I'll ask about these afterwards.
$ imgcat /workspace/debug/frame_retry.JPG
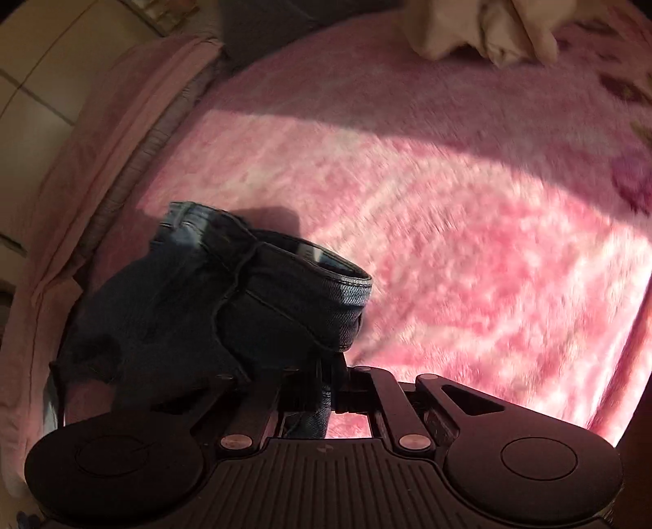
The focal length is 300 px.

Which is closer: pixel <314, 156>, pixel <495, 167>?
Pixel <495, 167>.
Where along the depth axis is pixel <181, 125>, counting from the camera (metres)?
0.606 m.
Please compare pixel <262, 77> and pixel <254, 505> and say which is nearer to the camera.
Pixel <254, 505>.
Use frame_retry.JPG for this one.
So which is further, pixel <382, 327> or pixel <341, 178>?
Pixel <341, 178>.
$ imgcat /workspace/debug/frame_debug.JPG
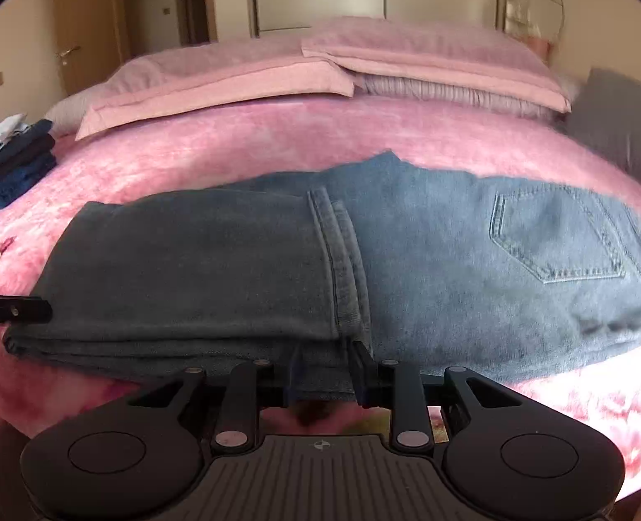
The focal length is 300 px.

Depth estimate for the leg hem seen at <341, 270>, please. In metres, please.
0.180 m.
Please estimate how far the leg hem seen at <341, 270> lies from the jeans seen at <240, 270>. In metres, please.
0.060 m.
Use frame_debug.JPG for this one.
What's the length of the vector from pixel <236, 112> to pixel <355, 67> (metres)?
0.301 m.
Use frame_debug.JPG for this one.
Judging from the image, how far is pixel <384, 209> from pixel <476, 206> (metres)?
0.087 m.
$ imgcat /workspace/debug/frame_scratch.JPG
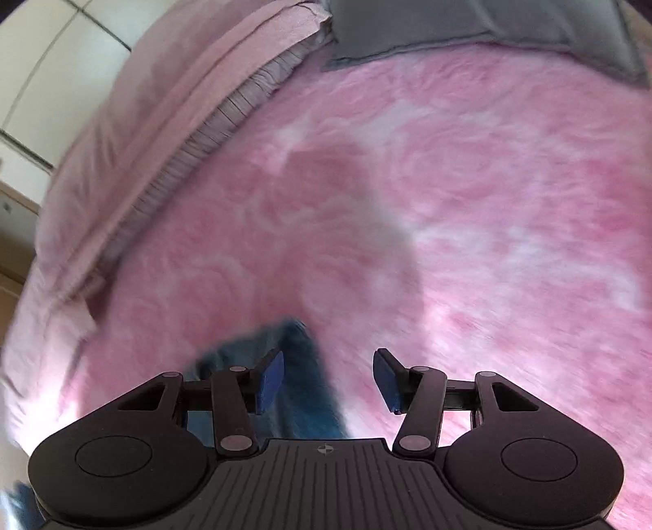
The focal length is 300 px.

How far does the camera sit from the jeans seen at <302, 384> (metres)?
0.192 m.
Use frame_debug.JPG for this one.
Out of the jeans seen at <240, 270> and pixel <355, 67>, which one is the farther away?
Pixel <355, 67>.
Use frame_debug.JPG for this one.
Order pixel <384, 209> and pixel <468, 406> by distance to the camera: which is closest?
Pixel <468, 406>.
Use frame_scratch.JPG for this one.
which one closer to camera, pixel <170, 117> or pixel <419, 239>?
Pixel <419, 239>.
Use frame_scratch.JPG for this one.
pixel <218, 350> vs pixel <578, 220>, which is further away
Pixel <218, 350>.
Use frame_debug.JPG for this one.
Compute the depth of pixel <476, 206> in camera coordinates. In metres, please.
0.246 m.
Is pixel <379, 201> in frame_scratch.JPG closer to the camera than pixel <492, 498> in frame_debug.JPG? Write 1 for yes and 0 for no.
0
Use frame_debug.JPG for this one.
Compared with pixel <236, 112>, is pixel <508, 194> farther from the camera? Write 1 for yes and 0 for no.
0
